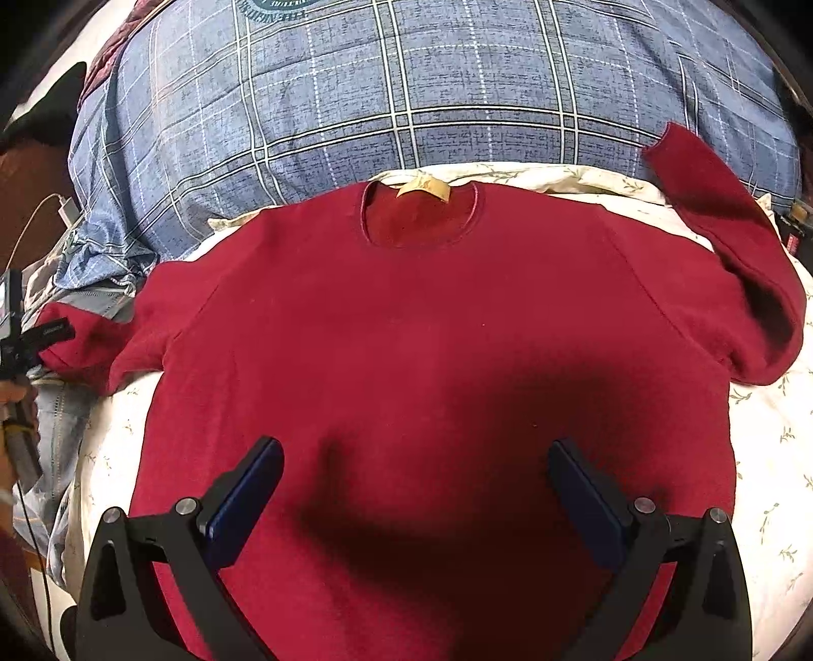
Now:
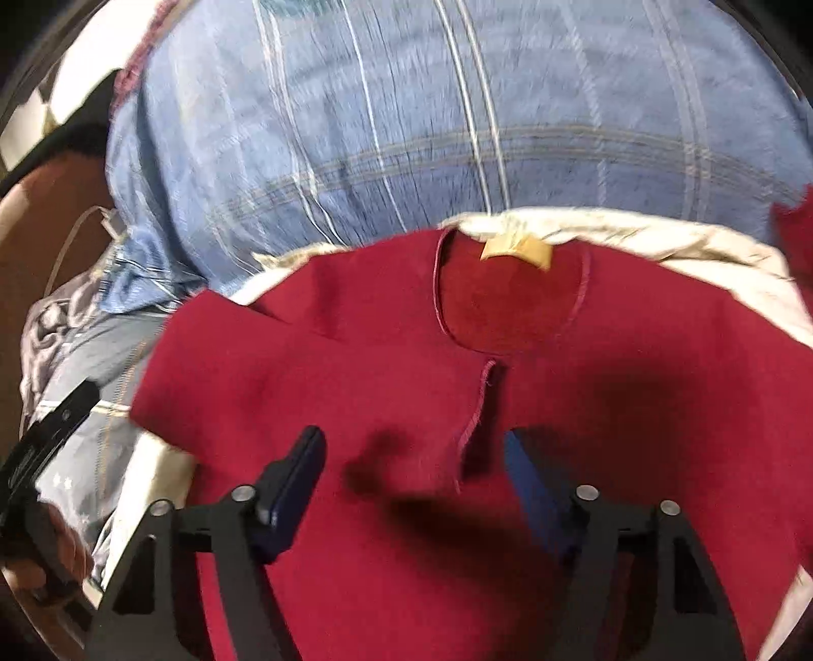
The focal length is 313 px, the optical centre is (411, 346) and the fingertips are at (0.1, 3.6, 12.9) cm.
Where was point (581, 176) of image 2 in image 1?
[474, 138]
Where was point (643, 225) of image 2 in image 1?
[524, 168]
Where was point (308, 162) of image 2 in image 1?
[264, 138]
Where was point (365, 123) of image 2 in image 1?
[312, 107]
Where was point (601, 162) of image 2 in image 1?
[489, 127]
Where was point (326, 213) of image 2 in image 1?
[275, 179]
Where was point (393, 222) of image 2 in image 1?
[328, 182]
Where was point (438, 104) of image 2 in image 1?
[369, 92]
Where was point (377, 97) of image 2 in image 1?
[323, 87]
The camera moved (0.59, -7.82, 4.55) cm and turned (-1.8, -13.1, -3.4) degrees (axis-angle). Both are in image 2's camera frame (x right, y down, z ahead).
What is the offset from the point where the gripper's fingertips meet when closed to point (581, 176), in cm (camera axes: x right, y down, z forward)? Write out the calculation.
Match in image 1: (474, 138)
Lens distortion: too large to triangulate
Depth by eye ≈ 16.4 cm
Right of the camera ≈ 11.3 cm
Down from the camera ≈ -11.3 cm
From the fingertips = (right, down, depth) − fingertips = (11.3, -11.3, 16.4) − (0.1, 3.6, 12.9) = (11.2, -14.9, 3.5) cm
If I closed now, would that point be between the fingertips? no
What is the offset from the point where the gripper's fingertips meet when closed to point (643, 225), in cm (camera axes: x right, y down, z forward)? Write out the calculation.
Match in image 1: (524, 168)
Lens distortion: too large to triangulate
Depth by eye ≈ 16.1 cm
Right of the camera ≈ 16.1 cm
Down from the camera ≈ -8.4 cm
From the fingertips = (right, down, depth) − fingertips = (16.1, -8.4, 16.1) − (0.1, 3.6, 12.9) = (16.0, -12.0, 3.2) cm
If I closed now, would that point be between the fingertips? no
